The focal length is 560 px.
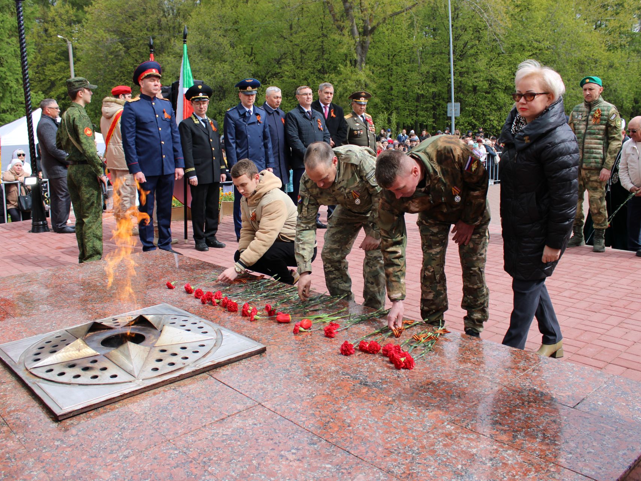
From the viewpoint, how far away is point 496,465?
1803 millimetres

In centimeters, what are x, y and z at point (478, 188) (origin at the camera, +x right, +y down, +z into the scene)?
(93, -31, 333)

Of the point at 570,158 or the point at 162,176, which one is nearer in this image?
the point at 570,158

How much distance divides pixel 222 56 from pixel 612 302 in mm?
28126

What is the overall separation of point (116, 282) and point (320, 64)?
27690 mm

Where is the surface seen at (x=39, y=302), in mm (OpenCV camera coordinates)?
(-1883, 413, 3725)

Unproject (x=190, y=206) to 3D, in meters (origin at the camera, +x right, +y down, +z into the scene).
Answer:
(-2.00, -0.52, 8.57)

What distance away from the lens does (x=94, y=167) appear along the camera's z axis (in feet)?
20.2

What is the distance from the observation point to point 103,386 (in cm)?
237

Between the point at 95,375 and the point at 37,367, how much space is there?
32cm

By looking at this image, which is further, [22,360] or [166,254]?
[166,254]

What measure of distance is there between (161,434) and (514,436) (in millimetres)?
1259

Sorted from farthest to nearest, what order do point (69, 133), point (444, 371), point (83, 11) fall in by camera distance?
point (83, 11) → point (69, 133) → point (444, 371)

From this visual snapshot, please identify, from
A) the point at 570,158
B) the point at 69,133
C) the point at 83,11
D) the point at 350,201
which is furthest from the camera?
the point at 83,11

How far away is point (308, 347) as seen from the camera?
2839 millimetres

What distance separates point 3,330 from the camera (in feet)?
10.4

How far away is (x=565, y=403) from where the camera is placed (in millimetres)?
2198

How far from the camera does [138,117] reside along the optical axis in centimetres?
675

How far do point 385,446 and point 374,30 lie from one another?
2997 centimetres

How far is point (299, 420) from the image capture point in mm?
2112

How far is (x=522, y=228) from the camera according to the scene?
3.27 metres

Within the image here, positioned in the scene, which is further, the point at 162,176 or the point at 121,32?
the point at 121,32

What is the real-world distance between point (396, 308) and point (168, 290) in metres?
1.74
